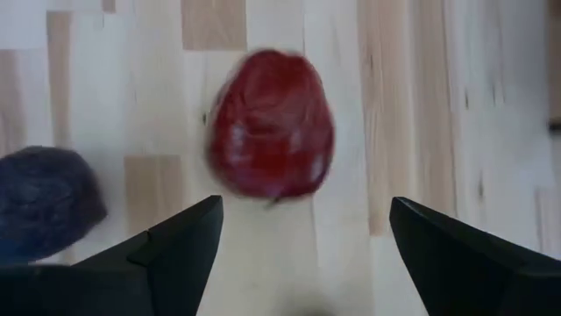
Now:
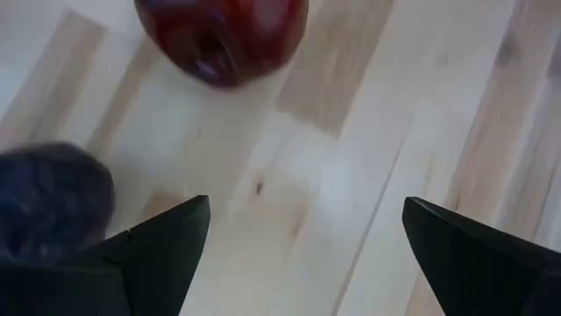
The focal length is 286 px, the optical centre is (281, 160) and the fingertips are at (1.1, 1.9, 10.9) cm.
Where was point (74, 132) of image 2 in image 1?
[36, 137]
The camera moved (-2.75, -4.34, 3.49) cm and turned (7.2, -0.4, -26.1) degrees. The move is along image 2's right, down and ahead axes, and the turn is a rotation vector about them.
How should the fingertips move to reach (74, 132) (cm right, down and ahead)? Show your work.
In image 1: (36, 137)
Lens distortion: small
Corrected for the turn = (36, 137) rotated by (-7.2, 0.4, 26.1) degrees = (72, 70)
Disparity in y = 70 - 132 = -62 px
Pixels from centre = 70 - 160 = -90 px
Depth = (focal length × move down - pixels from centre × move ahead) / disparity = (286 × (-4.34) - (-90) × 3.49) / (-62) = (-1241.24 - (-314.1)) / (-62) = -927.14 / (-62) = 15.0 cm
Right of the camera ≈ -11.1 cm
Down from the camera ≈ -1.5 cm
From the fingertips = (right, down, depth) - fingertips = (-11.1, -1.5, 15.0) - (1.1, 1.9, 10.9) = (-12.2, -3.4, 4.1) cm
Would closing now pinch that exact spot? no
